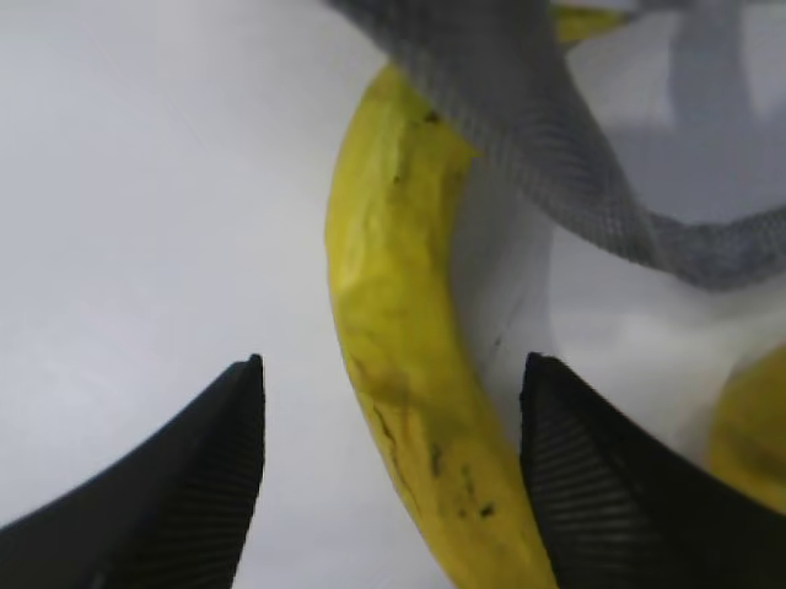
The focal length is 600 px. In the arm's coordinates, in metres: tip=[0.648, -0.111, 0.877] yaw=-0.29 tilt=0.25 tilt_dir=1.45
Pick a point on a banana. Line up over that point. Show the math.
Banana: at (405, 393)
Where the gripper would land: (392, 363)
Gap right in the image ≈ 0.003 m
Gap up in the image ≈ -0.007 m
Image right, in the arm's axes = (cos(yaw), sin(yaw)) = (cos(-0.29), sin(-0.29)) = (0.958, -0.286)
Image up, in the arm's axes = (-sin(yaw), cos(yaw)) = (0.286, 0.958)
Move = gap right · image right + gap up · image up = 0.003 · (0.958, -0.286) + (-0.007) · (0.286, 0.958) = (0.001, -0.008) m
Goal = tip + move = (0.648, -0.111) + (0.001, -0.008) = (0.649, -0.119) m
Length of the move = √(0.001² + (-0.008)²) = 0.008 m
Lined up to begin with (within 0.02 m)? 0.008 < 0.02, so yes
